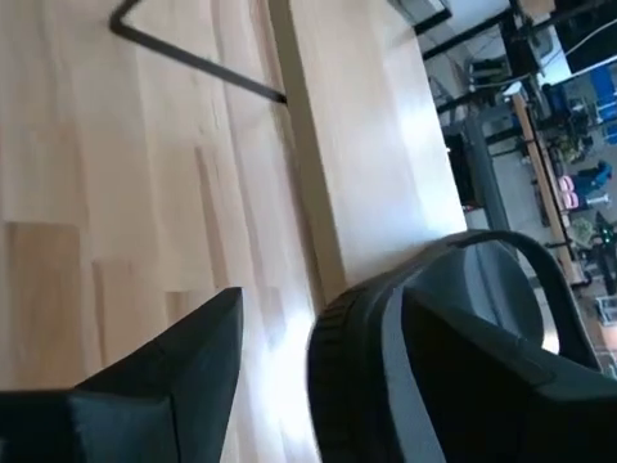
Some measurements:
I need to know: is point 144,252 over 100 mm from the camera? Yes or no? Yes
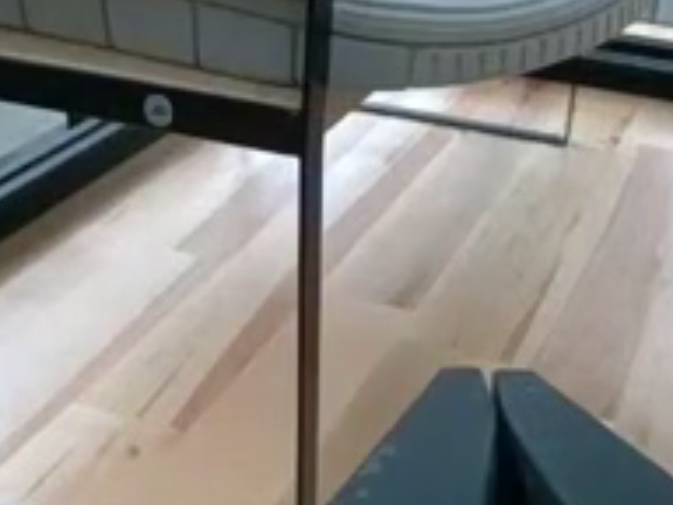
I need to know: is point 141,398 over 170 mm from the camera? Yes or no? Yes
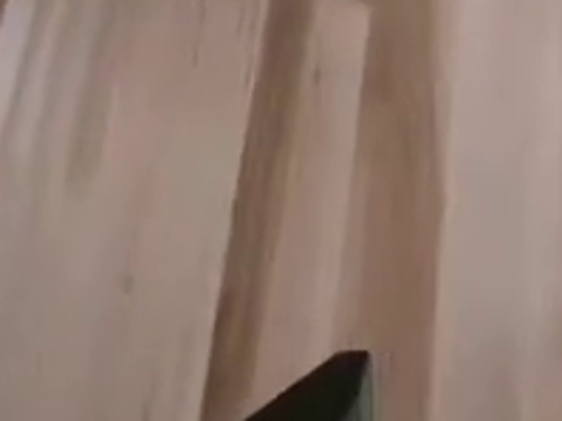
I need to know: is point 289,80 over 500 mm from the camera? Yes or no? No
